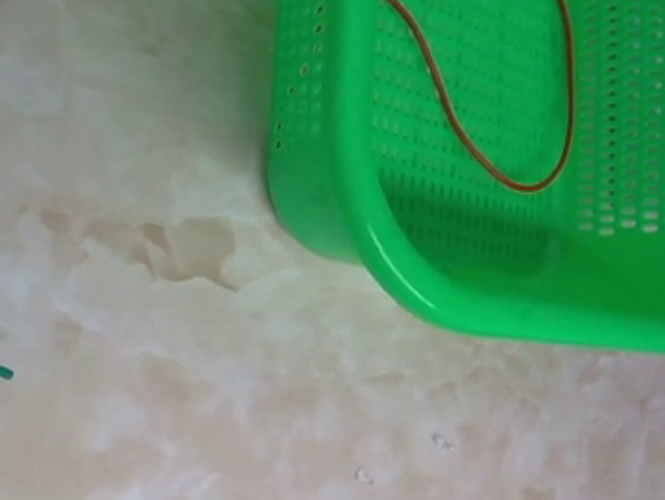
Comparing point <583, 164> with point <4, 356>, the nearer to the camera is point <4, 356>.
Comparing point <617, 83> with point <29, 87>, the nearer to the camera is point <29, 87>.
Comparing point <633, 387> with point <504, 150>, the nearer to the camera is point <504, 150>.
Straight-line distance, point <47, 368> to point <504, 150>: 261 millimetres.
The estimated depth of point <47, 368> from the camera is 259 millimetres.
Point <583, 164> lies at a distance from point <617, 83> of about 49 millimetres.
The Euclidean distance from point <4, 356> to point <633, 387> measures 385 millimetres.
